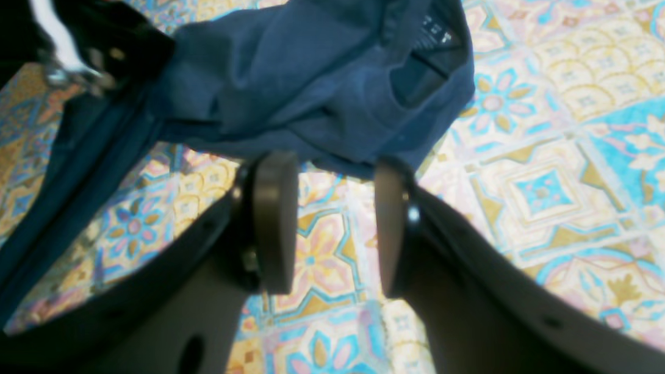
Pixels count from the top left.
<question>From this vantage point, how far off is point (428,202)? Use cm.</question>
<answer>About 9.1 cm.</answer>
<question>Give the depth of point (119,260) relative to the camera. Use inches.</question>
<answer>About 12.6 in.</answer>
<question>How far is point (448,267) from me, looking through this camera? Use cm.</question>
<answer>About 7.4 cm.</answer>
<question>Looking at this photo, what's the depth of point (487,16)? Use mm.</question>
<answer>About 331 mm.</answer>
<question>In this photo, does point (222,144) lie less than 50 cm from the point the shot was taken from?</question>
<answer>Yes.</answer>
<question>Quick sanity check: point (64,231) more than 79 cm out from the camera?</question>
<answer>No.</answer>
